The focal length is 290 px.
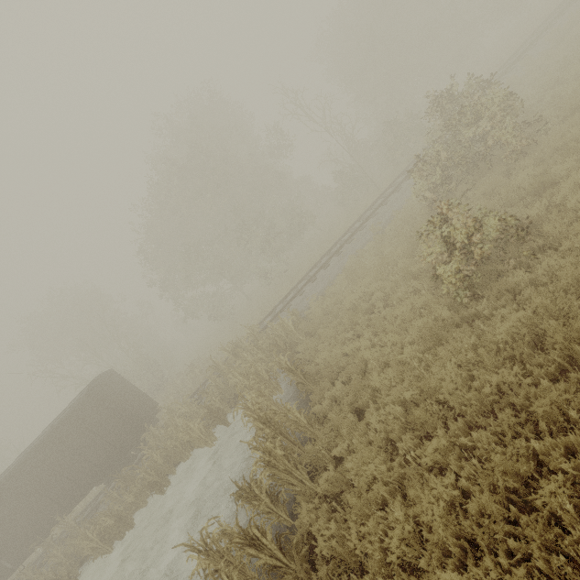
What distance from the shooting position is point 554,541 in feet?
11.0

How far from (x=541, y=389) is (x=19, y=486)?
21837 mm

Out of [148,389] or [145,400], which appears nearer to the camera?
[145,400]

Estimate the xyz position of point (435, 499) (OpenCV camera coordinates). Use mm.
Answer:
(2258, 3252, 4564)

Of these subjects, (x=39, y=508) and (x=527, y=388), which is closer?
(x=527, y=388)

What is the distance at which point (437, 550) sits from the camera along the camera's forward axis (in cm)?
402

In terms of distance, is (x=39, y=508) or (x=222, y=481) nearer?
(x=222, y=481)

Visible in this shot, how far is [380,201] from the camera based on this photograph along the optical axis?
18.5 m

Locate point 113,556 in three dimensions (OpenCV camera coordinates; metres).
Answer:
(-7.69, 11.57, 12.76)

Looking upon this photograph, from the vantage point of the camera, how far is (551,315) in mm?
5148

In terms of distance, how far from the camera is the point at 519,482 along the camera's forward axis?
3.97 m

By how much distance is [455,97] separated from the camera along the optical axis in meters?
11.5

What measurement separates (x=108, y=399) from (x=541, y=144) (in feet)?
71.4

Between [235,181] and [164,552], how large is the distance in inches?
958

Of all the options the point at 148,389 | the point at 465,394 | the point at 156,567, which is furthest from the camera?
the point at 148,389

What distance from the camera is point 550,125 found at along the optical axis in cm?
1003

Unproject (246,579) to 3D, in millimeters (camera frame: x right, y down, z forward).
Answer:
(-757, 5063, 5144)

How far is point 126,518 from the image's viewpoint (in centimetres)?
1269

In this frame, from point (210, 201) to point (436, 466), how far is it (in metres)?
21.8

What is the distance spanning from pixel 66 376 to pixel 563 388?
30057mm

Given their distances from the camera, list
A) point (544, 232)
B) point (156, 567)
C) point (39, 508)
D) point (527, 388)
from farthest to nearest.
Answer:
point (39, 508), point (156, 567), point (544, 232), point (527, 388)

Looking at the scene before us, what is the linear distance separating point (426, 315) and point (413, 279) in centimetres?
223

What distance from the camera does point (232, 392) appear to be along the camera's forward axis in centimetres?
1428
